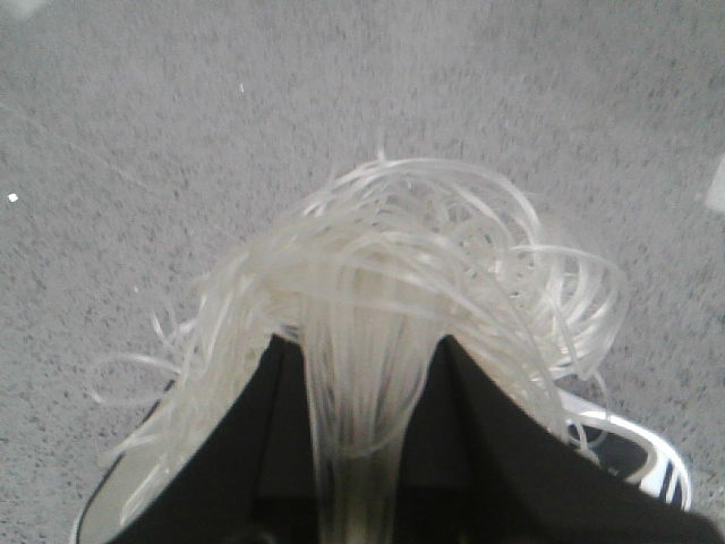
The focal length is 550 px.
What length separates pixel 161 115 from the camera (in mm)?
352

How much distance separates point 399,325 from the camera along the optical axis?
11.1 centimetres

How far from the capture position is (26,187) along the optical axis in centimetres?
33.1

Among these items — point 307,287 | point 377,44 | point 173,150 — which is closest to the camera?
point 307,287

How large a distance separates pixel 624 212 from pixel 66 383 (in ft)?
0.96

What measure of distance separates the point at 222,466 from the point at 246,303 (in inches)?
2.43

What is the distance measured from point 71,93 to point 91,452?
23.6 centimetres

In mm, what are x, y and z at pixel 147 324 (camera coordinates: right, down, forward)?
(-108, 39, 280)

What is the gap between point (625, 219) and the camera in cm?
29.0

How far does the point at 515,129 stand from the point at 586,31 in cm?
9.5

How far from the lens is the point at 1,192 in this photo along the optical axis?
1.085 feet

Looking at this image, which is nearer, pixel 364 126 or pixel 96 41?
pixel 364 126

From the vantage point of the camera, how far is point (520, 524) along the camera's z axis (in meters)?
0.06

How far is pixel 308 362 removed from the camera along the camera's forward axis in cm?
10.8

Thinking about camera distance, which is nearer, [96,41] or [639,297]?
[639,297]

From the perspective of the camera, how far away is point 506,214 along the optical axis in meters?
0.29

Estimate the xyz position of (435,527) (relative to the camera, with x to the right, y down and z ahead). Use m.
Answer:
(0.010, 0.040, 0.080)

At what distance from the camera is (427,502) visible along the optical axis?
0.08 metres

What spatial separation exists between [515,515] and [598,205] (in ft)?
0.85

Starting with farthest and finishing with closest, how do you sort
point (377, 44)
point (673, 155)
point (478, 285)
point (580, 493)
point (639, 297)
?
point (377, 44), point (673, 155), point (639, 297), point (478, 285), point (580, 493)

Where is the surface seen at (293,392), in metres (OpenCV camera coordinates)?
(-0.012, 0.024, 0.093)

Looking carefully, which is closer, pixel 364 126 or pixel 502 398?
pixel 502 398

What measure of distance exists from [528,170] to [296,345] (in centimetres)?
23.3
